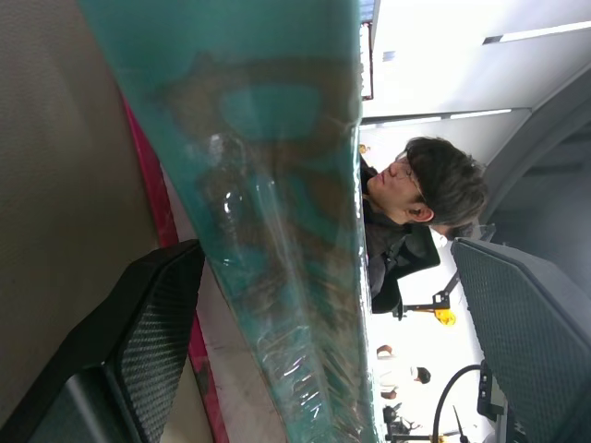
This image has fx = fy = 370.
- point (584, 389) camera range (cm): 6
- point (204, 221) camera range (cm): 8
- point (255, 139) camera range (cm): 7
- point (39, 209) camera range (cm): 7
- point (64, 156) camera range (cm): 8
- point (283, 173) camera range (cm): 7
